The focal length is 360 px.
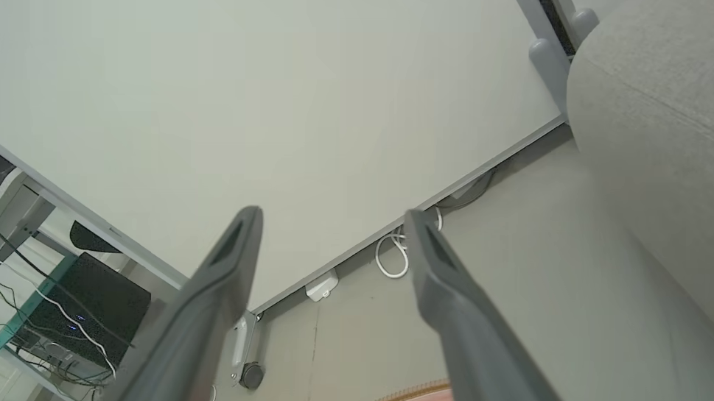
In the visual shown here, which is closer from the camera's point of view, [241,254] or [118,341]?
[241,254]

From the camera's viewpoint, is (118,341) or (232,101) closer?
(232,101)

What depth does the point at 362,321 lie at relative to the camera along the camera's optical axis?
32.48 inches

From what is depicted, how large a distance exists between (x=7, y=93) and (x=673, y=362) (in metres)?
1.17

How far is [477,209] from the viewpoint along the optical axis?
0.82 m

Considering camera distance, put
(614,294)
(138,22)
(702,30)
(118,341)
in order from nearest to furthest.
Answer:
(702,30) < (614,294) < (138,22) < (118,341)

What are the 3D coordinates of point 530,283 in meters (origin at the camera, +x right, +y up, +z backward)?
(0.295, -0.142, -0.624)

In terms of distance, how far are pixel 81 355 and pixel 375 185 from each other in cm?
158.5

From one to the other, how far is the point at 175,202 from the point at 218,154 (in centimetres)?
17.3

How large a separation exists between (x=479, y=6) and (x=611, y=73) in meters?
0.35

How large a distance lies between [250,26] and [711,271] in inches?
26.18

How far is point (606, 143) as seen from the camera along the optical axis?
0.36 metres

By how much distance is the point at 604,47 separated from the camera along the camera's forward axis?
35.8cm

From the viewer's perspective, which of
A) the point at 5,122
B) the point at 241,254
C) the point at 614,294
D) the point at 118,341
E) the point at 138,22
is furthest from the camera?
the point at 118,341

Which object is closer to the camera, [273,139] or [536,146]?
[273,139]

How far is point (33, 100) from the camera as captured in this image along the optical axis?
65.6 cm

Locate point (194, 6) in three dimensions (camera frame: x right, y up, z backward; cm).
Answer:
(-27.3, 32.7, -58.6)

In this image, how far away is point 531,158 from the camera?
2.679 feet

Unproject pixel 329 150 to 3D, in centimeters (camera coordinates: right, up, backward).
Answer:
(-5.9, 10.4, -74.7)

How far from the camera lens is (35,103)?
659 mm

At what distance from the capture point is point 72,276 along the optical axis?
5.348 feet

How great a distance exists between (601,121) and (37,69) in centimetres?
89.5

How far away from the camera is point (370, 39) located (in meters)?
0.63
